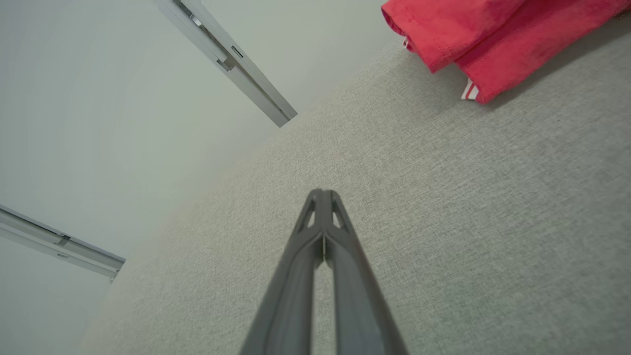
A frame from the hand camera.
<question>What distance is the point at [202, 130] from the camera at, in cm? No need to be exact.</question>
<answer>around 74 centimetres</answer>
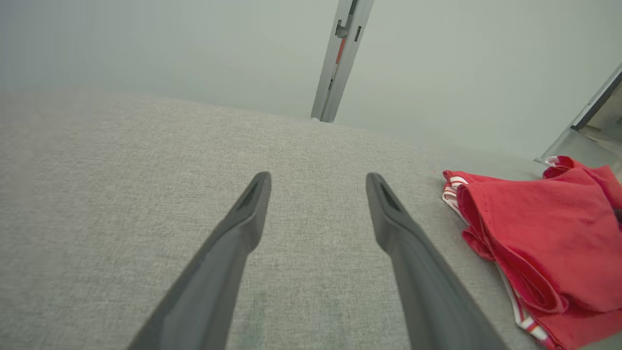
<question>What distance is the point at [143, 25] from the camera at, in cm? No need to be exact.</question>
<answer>around 50 centimetres</answer>
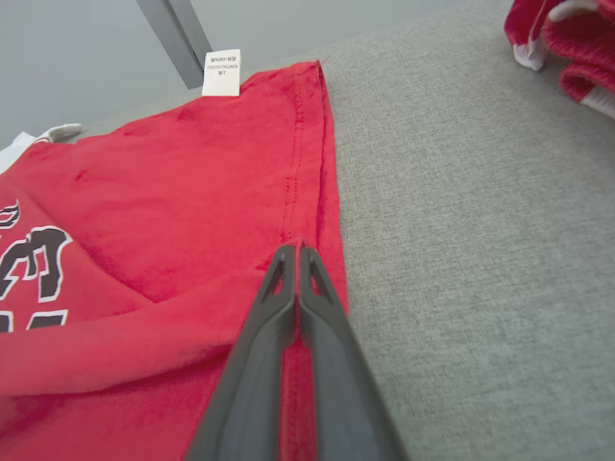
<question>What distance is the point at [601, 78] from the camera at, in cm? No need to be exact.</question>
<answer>around 14 centimetres</answer>
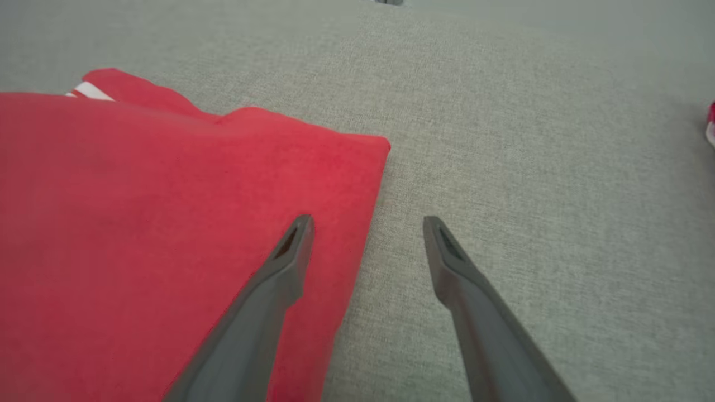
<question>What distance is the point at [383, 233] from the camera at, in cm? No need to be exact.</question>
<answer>around 14 centimetres</answer>
